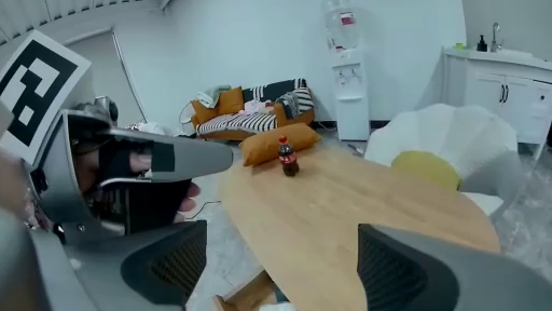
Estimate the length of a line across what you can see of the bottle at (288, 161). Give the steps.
Physical size ~ 14.9 cm
Edge pixels: (280, 137), (294, 175)
Apparent size = sqrt((294 - 280)**2 + (175 - 137)**2) = 40 px
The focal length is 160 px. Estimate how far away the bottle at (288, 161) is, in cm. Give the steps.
Depth = focal length * physical size / apparent size = 160 * 14.9 / 40 = 59.6 cm
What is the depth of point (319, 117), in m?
1.916
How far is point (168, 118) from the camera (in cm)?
265.3
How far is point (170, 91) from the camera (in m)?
2.612
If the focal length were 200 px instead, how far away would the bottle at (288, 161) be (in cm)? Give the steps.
Depth = focal length * physical size / apparent size = 200 * 14.9 / 40 = 74.5 cm
